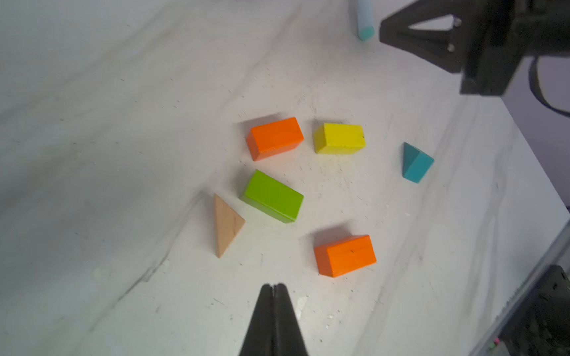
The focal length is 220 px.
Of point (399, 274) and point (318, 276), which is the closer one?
point (318, 276)

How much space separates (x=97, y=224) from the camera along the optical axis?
0.20 m

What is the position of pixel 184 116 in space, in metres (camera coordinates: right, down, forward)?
(-0.117, -0.067, 0.251)

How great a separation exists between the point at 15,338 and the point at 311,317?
25.3cm

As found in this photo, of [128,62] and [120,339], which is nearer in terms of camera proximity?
[120,339]

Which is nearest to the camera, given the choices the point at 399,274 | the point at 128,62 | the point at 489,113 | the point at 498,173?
the point at 128,62

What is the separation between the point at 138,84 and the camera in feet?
0.79

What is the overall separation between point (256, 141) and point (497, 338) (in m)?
0.43

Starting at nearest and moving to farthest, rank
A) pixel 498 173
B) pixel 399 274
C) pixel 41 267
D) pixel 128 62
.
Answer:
1. pixel 41 267
2. pixel 128 62
3. pixel 399 274
4. pixel 498 173

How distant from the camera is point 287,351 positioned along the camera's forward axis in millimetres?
63

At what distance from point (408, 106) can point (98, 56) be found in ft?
1.48

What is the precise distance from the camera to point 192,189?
0.774ft

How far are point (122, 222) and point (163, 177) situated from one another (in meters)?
0.05

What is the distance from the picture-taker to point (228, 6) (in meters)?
0.31

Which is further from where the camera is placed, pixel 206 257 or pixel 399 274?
pixel 399 274

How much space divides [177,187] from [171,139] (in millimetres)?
52

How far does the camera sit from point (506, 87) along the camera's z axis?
17.9 centimetres

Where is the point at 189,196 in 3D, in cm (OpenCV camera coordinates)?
(-10.2, 1.8, 23.3)

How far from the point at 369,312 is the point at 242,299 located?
0.511ft

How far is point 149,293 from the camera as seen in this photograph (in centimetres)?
20.2

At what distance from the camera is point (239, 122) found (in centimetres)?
27.3

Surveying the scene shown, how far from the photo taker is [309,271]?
0.26 metres

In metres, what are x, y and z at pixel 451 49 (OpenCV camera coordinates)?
(0.148, -0.108, 0.203)
